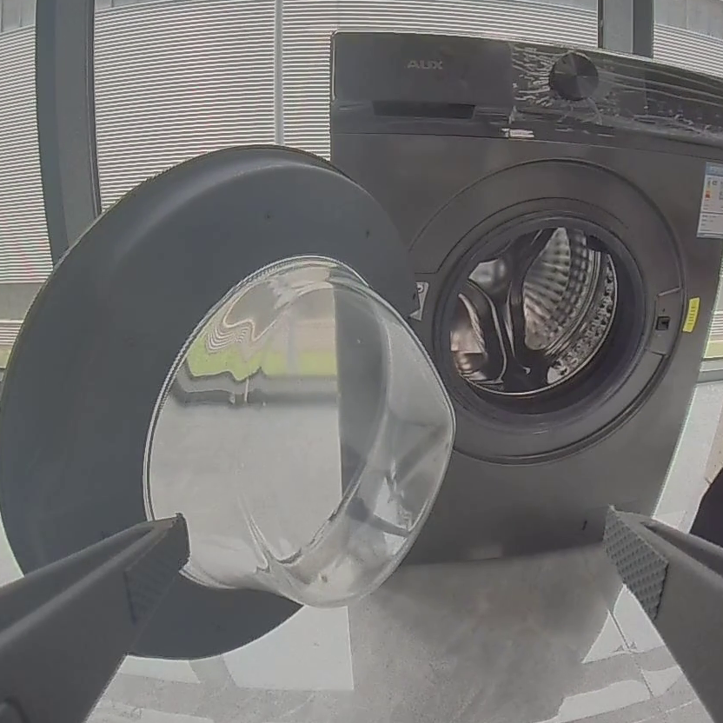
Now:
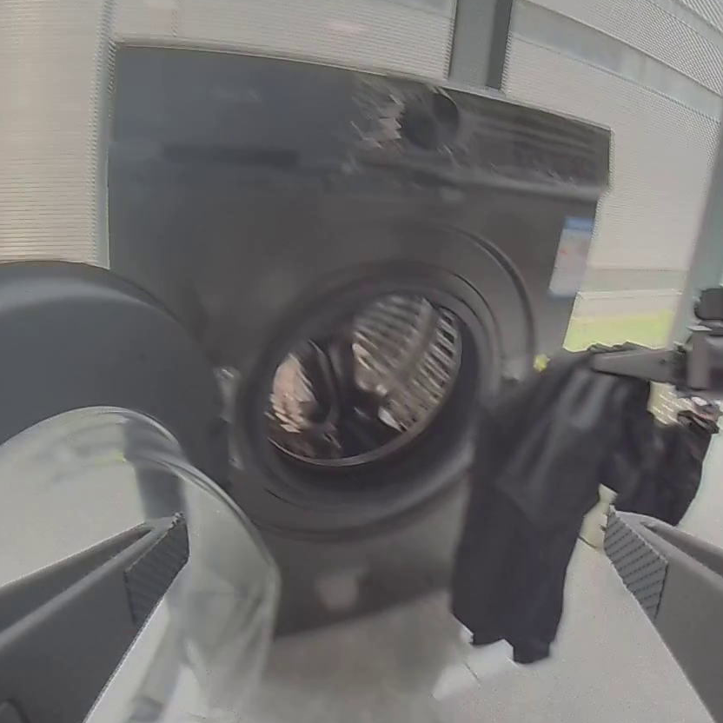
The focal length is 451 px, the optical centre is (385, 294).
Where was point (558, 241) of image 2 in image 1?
[701, 185]
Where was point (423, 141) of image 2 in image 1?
[570, 94]
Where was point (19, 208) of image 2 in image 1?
hidden
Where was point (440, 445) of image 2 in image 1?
[603, 379]
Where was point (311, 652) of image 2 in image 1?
[463, 581]
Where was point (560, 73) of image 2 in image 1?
[712, 58]
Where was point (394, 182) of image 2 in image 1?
[549, 128]
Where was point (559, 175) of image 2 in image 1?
[693, 123]
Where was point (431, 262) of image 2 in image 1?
[586, 199]
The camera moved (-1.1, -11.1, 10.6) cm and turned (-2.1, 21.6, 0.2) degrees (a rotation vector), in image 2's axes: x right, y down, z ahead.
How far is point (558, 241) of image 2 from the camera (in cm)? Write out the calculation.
Match in image 1: (701, 185)
Lens distortion: too large to triangulate
Depth by eye ≈ 56.1 cm
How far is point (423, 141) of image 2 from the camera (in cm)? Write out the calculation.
Match in image 1: (570, 94)
Lens distortion: too large to triangulate
Depth by eye ≈ 43.3 cm
